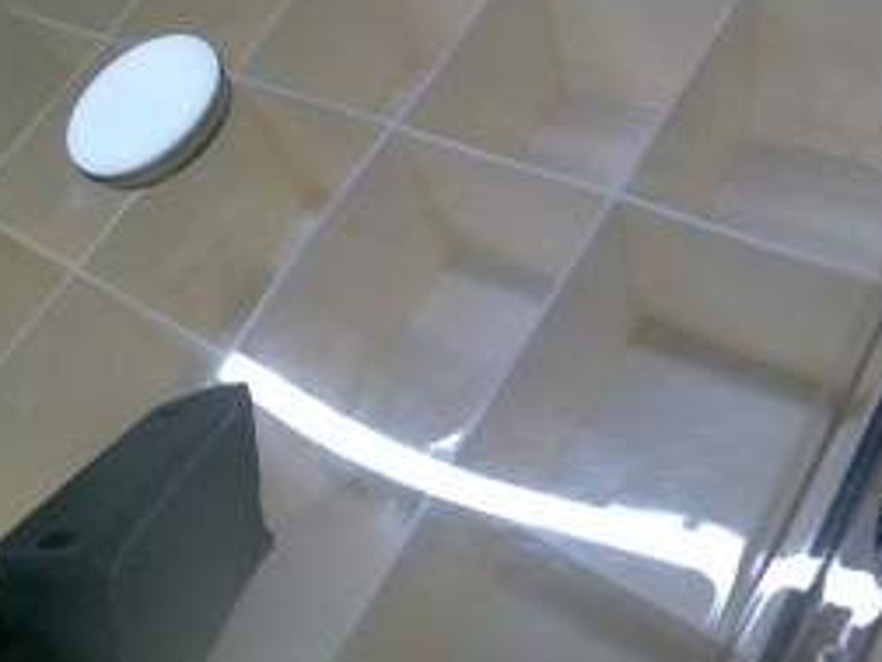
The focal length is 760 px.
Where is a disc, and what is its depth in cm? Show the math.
Pixel: (145, 106)
Edge pixels: (88, 174), (216, 45)
Size in pixels = √((216 - 88)² + (174 - 45)²) = 182 px
Real size ≈ 3.5 cm
Depth = focal length × real size / size in pixels = 760 × 3.5 / 182 = 14.6 cm
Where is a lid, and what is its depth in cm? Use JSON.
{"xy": [547, 222], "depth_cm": 16.9}
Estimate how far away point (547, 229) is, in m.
0.17
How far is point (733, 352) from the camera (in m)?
0.17
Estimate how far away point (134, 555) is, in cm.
6.5
